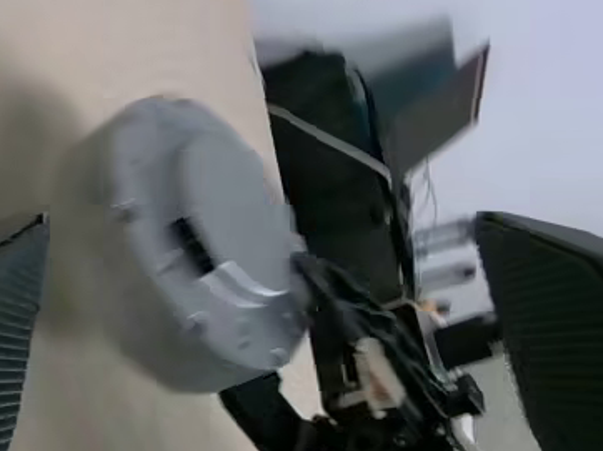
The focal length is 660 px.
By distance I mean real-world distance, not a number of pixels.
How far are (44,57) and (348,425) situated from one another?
0.17m

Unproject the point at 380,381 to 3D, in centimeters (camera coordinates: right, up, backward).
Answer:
(2.4, -4.9, -21.4)

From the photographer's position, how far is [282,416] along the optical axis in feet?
0.78

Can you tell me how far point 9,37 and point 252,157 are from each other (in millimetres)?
94

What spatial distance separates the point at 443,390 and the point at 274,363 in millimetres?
73

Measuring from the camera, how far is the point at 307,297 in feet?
0.68

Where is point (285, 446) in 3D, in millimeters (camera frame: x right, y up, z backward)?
(-6, -78, -238)

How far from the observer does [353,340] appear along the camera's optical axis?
213mm

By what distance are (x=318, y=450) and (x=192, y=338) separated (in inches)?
4.01

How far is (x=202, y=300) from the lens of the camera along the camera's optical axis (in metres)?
0.16

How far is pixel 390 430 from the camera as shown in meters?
0.22

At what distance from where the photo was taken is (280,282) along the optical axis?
0.635ft

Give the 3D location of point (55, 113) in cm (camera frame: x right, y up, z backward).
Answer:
(-9.2, 4.2, -23.4)

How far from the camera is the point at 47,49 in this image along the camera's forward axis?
0.24m

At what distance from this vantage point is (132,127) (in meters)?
0.17

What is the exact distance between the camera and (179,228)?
167mm
